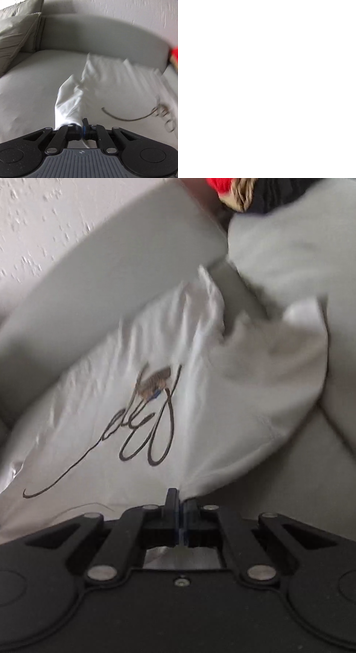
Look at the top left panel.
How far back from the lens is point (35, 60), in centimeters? Roughly 45.8 cm.
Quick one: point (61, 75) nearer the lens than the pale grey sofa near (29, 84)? No.
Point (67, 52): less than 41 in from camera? Yes.
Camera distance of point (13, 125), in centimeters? Roughly 18.1 cm.
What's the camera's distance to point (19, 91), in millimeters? Roughly 273 mm.
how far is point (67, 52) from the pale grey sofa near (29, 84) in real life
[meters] Roughly 0.320 m.
